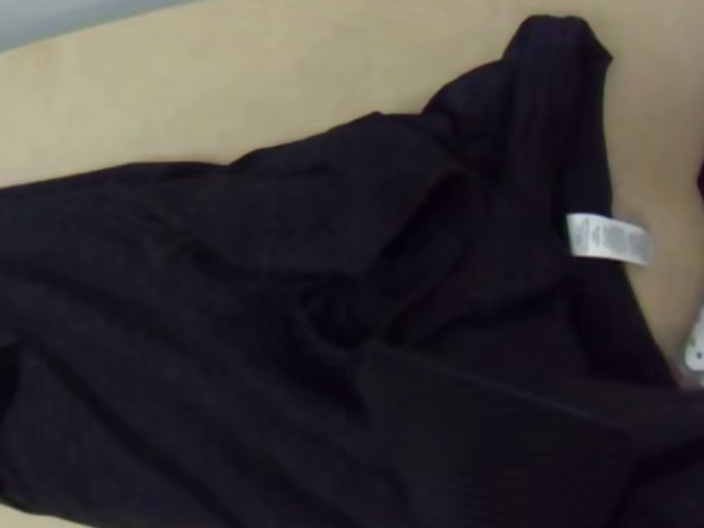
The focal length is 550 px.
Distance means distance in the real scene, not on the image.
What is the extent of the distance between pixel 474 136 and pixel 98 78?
0.207 m

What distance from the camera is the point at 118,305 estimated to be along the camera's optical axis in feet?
0.728

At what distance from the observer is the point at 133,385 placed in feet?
0.700

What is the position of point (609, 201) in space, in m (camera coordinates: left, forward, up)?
(-0.115, 0.222, 0.024)

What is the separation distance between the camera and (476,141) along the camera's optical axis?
21.6 cm

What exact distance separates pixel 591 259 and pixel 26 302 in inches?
10.01

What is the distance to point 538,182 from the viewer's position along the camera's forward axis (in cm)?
20.2

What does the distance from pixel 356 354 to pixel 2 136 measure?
0.247 meters

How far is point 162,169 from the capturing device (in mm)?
248

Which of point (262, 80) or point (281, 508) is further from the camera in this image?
point (262, 80)

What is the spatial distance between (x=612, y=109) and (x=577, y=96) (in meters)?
0.042

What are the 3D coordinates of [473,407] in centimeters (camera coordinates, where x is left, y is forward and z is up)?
(-1.9, 7.8, -2.1)

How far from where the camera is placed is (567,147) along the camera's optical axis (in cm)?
21.6

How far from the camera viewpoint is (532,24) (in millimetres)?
213

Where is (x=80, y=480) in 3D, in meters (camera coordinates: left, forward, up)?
(0.114, 0.209, -0.100)

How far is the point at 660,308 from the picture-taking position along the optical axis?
0.726 feet

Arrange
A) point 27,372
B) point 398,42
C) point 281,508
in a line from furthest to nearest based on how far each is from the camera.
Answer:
point 398,42 > point 27,372 > point 281,508

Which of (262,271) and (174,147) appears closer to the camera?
(262,271)

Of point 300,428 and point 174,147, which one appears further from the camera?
point 174,147

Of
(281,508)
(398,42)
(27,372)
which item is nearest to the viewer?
(281,508)

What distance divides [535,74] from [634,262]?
3.48 inches

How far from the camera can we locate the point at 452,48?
0.254 metres

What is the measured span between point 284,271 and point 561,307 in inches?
4.34
